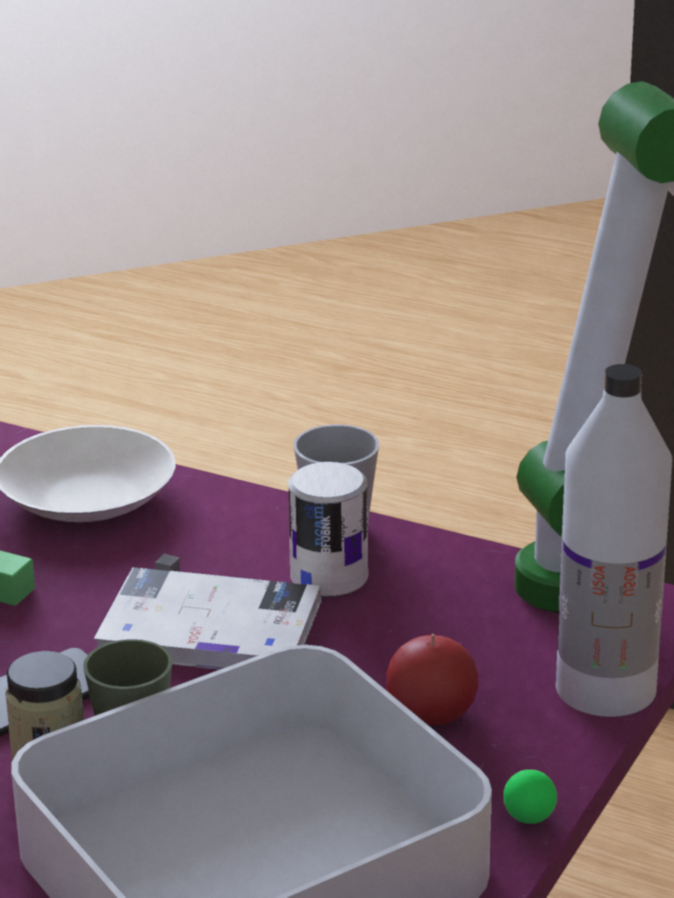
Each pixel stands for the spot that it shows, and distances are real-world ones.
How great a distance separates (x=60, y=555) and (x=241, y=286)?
280.3cm

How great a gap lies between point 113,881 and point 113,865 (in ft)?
0.067

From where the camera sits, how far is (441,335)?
4.675m

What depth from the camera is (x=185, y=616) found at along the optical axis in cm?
201.3

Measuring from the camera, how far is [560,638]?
190.4 centimetres

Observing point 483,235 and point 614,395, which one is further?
point 483,235

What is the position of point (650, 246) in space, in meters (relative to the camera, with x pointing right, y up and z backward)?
(0.273, 0.176, -1.914)

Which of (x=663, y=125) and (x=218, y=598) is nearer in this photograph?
(x=663, y=125)

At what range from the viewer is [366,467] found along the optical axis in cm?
211.7

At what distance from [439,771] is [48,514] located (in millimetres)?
586

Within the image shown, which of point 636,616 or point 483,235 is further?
point 483,235

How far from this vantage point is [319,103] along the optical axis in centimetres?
497.7

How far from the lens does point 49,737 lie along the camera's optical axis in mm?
1743

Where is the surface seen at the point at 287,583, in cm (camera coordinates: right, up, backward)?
(-4.7, -12.6, -206.1)

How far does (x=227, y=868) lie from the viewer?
172.2cm

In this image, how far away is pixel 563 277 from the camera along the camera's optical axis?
493.2cm

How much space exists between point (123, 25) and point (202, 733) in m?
3.144
